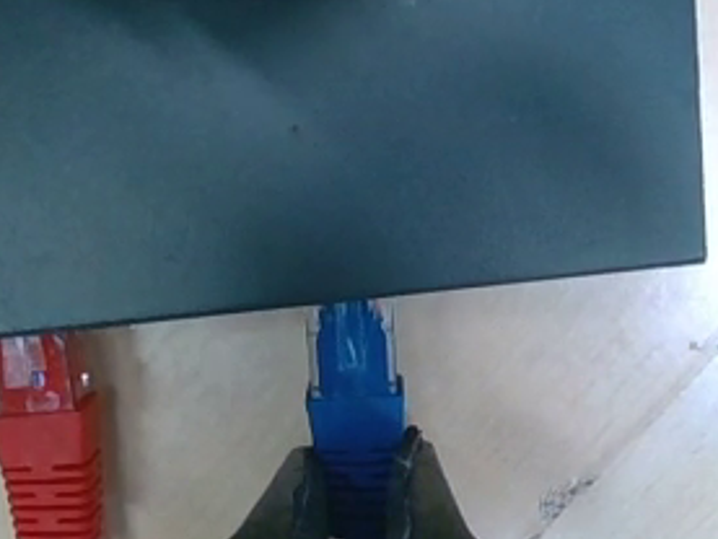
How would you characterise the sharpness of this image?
Somewhat soft and blurry.

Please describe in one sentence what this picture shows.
A close-up view shows a dark, flat-topped device above a pale surface, with a red cable plug and a blue cable plug at its lower edge and dark gripper fingers around the blue one.

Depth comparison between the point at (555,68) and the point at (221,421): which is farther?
point at (221,421)

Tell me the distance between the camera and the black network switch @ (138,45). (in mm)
125

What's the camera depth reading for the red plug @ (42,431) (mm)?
141

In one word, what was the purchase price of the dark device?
Unknown

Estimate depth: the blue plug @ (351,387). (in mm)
139

